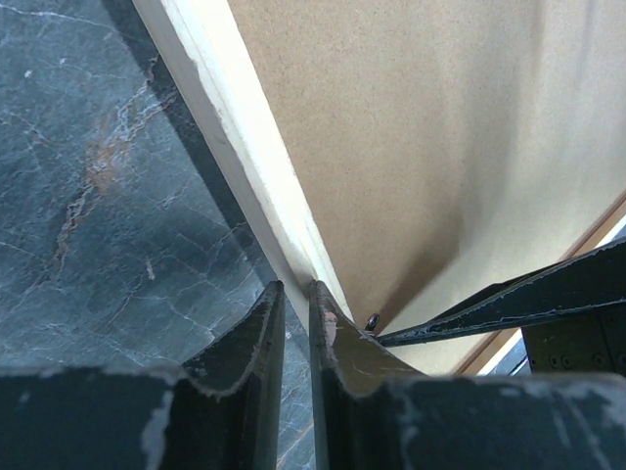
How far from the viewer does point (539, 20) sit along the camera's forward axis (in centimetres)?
19.6

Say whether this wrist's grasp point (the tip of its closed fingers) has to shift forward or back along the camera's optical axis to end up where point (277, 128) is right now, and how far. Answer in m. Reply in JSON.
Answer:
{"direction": "back", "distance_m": 0.026}

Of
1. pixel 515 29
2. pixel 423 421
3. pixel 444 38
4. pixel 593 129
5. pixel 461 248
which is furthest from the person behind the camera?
pixel 593 129

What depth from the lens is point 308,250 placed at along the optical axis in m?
0.145

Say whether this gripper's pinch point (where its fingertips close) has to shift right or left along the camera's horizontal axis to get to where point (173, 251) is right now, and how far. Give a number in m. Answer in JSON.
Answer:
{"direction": "left", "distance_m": 0.038}

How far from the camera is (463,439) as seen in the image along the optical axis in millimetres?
31

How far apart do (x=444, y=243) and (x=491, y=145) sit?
0.174ft

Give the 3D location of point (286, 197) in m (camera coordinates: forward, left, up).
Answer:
(0.132, 0.009, 0.012)

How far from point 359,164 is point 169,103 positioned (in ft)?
0.238

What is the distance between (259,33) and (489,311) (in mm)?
132

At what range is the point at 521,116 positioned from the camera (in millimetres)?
218

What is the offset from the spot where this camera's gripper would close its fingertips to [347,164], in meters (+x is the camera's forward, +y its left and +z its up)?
(0.006, -0.019, 0.045)

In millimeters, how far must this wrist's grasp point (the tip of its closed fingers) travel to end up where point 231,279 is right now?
23

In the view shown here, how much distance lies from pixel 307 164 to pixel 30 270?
0.087 metres

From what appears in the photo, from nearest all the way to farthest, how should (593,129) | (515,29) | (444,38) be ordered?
(444,38), (515,29), (593,129)

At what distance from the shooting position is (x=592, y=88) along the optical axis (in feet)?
0.825

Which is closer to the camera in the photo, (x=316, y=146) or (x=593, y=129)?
(x=316, y=146)

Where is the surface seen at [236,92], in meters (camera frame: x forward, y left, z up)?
(0.109, 0.020, 0.037)

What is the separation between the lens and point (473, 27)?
0.564ft

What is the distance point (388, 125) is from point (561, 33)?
12.2cm

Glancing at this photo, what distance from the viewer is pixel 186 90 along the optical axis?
0.112m

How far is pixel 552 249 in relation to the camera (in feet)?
0.991

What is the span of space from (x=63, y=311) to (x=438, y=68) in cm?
15.8

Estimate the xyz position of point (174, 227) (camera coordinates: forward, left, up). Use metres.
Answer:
(0.130, 0.043, 0.002)

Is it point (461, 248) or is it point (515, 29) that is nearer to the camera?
point (515, 29)

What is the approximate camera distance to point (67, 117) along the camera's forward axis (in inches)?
3.98

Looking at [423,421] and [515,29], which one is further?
[515,29]
